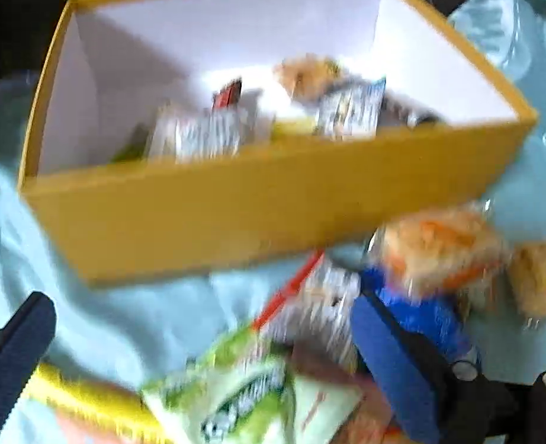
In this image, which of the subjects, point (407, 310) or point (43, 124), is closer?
point (43, 124)

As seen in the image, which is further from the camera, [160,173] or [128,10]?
[128,10]

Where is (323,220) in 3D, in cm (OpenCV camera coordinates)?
(3.0, 0.0, 21.7)

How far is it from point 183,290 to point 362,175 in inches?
5.50

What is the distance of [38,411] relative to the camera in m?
0.18

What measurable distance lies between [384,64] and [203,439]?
397mm

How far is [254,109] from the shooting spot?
1.127 feet

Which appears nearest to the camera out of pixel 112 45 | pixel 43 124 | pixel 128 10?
pixel 43 124

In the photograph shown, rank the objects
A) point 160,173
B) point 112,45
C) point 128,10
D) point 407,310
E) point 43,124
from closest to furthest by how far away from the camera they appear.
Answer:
point 160,173
point 43,124
point 407,310
point 128,10
point 112,45

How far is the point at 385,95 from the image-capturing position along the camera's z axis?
1.023 feet

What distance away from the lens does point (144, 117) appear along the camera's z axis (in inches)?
12.80

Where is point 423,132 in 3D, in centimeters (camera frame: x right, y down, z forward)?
(8.0, -4.4, 17.4)

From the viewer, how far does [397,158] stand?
18.3 cm

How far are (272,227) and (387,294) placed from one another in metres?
0.09

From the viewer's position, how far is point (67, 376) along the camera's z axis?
0.19 m

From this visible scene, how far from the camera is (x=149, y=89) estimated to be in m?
0.35

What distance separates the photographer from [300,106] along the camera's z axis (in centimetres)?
35.1

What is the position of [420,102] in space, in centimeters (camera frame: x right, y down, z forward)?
(15.7, -11.6, 33.9)

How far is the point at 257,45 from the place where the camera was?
349mm

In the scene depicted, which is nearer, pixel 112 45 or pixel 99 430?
pixel 99 430

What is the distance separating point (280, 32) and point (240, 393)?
0.33 m

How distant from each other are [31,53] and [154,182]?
0.954 feet

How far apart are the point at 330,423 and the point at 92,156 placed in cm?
26.4
